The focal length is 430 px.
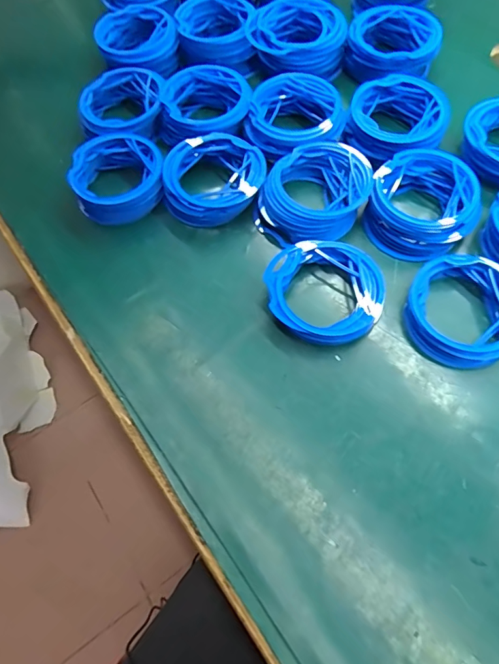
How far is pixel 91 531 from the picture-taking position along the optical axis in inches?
41.77

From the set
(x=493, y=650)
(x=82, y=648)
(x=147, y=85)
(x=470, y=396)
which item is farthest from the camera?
(x=82, y=648)

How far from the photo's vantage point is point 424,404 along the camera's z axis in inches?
13.88

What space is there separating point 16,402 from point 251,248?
3.178 ft

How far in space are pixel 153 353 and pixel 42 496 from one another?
2.923ft

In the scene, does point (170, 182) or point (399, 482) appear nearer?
point (399, 482)

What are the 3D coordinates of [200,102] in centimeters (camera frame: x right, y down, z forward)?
(-5.8, -27.2, 50.7)

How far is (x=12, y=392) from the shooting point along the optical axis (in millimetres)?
1133

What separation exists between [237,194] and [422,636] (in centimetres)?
39.4

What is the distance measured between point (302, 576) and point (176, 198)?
0.35 m

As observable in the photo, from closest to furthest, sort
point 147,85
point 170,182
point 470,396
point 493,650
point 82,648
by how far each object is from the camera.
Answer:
point 493,650, point 470,396, point 170,182, point 147,85, point 82,648

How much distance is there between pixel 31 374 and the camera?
116.2cm

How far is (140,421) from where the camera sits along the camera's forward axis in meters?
0.36

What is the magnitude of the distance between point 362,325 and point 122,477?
929 millimetres

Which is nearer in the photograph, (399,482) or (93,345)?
(399,482)

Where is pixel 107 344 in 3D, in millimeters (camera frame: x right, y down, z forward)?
(-129, 11, 390)

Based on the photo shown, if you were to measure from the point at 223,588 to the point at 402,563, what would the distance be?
0.426 feet

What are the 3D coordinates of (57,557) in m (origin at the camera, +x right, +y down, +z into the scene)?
(-0.471, 0.553, 1.049)

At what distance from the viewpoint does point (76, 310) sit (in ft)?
1.32

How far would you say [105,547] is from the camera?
3.465 feet

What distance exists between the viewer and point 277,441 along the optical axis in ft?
1.15

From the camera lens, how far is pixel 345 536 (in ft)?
1.04
